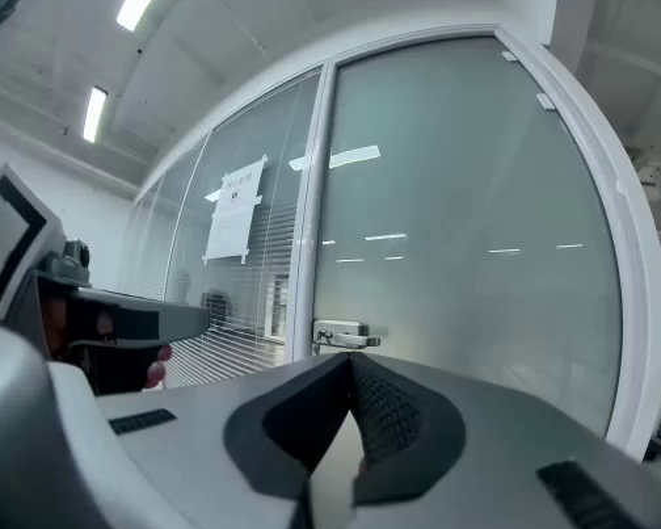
What depth would a depth sensor at the camera report for the point at (198, 205)? Answer in a sentence.
The point at (198, 205) has a depth from the camera of 1084 mm.
Who's closer to the camera, the handle near (348, 338) or the point at (278, 162)? Answer in a sentence.
Between the handle near (348, 338) and the point at (278, 162), the lens is nearest to the handle near (348, 338).
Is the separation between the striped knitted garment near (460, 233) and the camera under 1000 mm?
I'd need a view that shows the striped knitted garment, and this one doesn't.
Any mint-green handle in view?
No.
